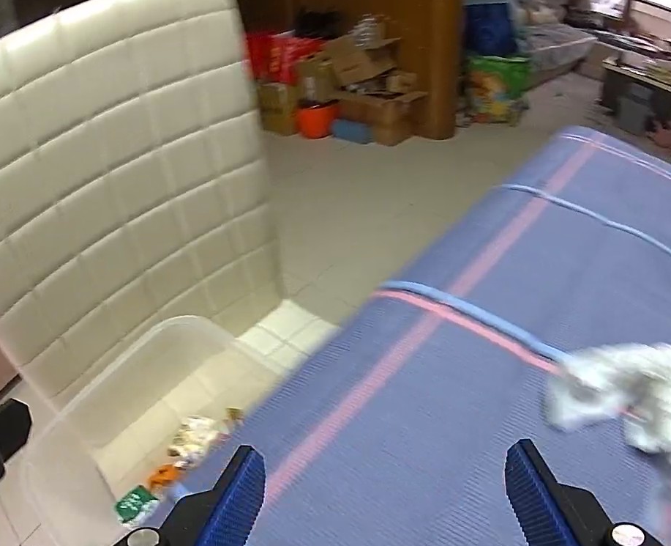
- real distance the point at (22, 473) to the point at (638, 91): 336 centimetres.
- depth order the point at (645, 236) vs the point at (282, 426) - farther: The point at (645, 236).
- camera depth of the point at (225, 131): 50 centimetres.
- the point at (274, 224) depth from viewpoint: 61 centimetres.
- the point at (638, 91) z-depth: 233 centimetres.
- direct distance the point at (282, 426)–the point at (254, 284): 46 centimetres.
- real distance the point at (225, 131) to the point at (645, 236): 44 centimetres.
- measured depth of the point at (22, 473): 33 centimetres.
